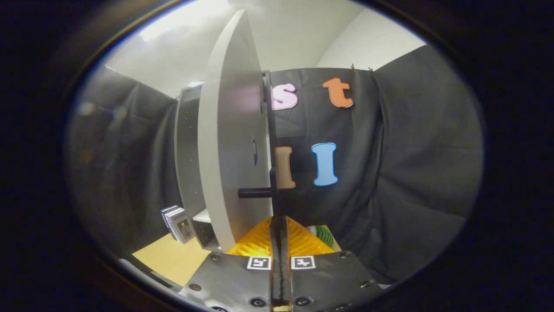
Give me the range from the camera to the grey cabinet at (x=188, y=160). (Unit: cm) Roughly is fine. 49
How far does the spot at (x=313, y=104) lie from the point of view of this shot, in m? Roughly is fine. 0.86
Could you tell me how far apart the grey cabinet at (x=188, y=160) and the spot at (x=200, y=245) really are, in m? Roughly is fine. 0.44
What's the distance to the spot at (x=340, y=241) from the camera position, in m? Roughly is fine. 0.96
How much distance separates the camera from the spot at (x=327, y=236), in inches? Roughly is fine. 25
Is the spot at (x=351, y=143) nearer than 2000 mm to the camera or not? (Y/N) Y
